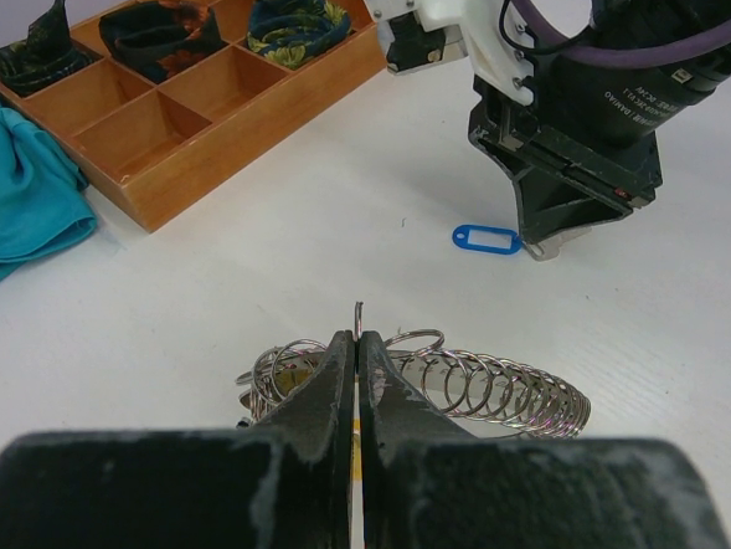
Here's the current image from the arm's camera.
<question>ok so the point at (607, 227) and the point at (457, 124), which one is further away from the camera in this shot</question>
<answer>the point at (457, 124)</answer>
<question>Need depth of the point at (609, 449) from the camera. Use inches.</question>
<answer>about 1.3 inches</answer>
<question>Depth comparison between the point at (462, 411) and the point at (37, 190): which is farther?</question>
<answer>the point at (37, 190)</answer>
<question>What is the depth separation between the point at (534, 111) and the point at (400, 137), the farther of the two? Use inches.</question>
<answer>about 8.2 inches</answer>
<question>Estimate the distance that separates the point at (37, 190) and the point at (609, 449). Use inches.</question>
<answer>about 17.7 inches</answer>
